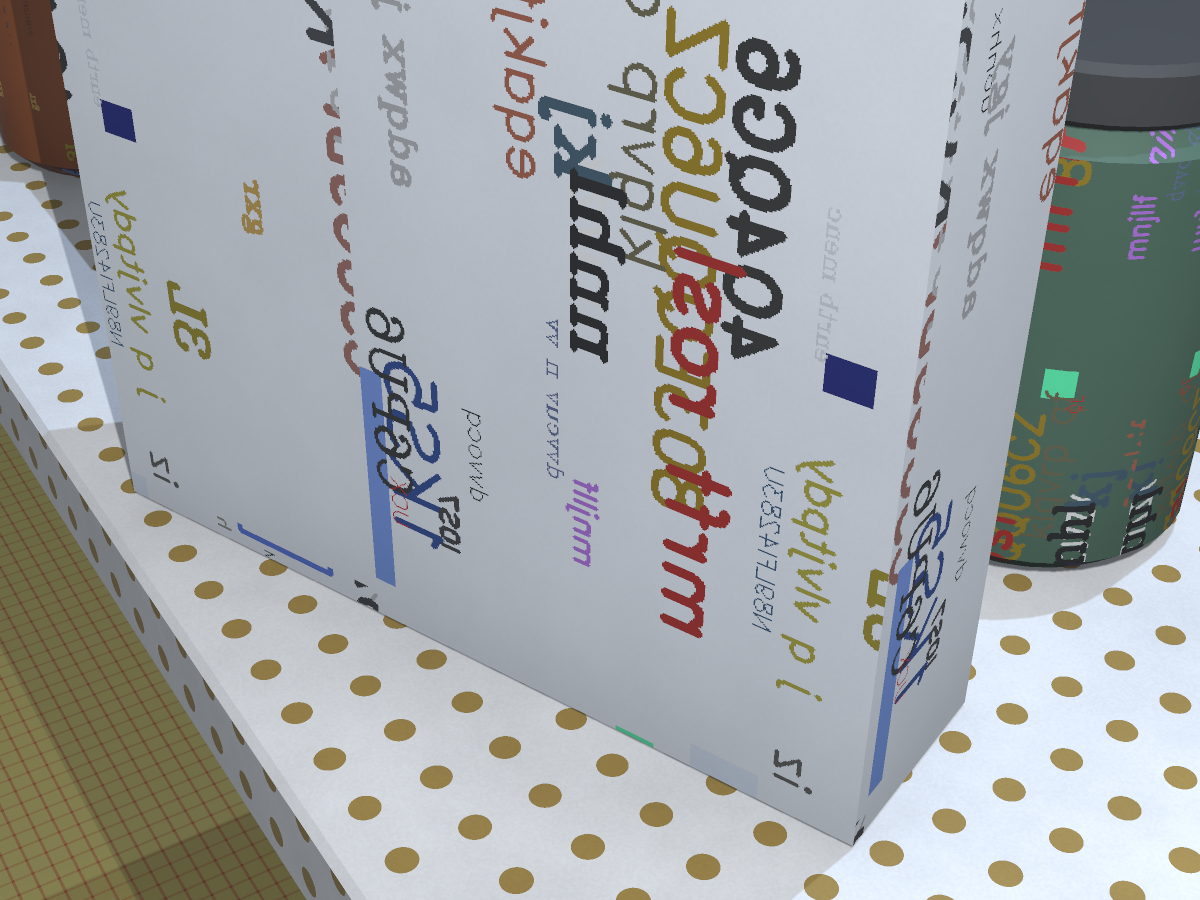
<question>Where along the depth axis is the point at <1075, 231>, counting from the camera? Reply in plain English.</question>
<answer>About 38.7 centimeters.</answer>
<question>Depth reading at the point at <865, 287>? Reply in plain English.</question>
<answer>The depth is 29.9 centimeters.</answer>
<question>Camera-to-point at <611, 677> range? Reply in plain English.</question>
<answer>38.8 centimeters.</answer>
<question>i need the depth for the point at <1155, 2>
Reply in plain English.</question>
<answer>Its depth is about 39.9 centimeters.</answer>
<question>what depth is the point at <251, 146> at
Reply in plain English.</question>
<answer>37.4 centimeters, roughly.</answer>
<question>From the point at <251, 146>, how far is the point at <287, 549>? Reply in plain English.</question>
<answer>approx 11.0 centimeters</answer>
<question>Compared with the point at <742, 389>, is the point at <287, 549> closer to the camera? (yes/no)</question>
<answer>No.</answer>
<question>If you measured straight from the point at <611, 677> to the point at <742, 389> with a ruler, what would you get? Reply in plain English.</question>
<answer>Approximately 9.0 centimeters.</answer>
